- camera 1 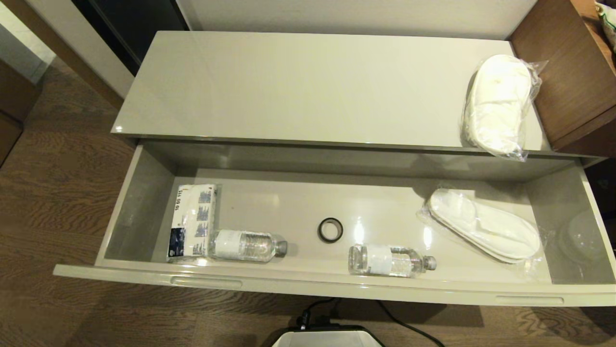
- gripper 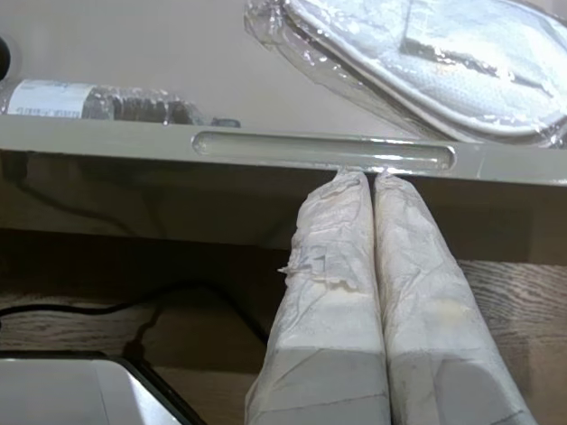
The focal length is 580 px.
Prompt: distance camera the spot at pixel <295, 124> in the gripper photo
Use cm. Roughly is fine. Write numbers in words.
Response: Forty-nine centimetres.

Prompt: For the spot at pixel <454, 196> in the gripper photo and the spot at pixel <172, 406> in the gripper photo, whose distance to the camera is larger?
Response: The spot at pixel <172, 406> in the gripper photo.

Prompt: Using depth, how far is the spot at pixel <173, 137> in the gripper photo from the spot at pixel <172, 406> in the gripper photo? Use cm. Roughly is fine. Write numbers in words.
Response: Forty centimetres.

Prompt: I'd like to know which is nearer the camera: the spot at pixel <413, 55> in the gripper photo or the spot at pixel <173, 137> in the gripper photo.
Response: The spot at pixel <173, 137> in the gripper photo.

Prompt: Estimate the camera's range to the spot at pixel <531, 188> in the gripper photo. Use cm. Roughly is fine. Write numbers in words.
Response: Twenty-six centimetres.

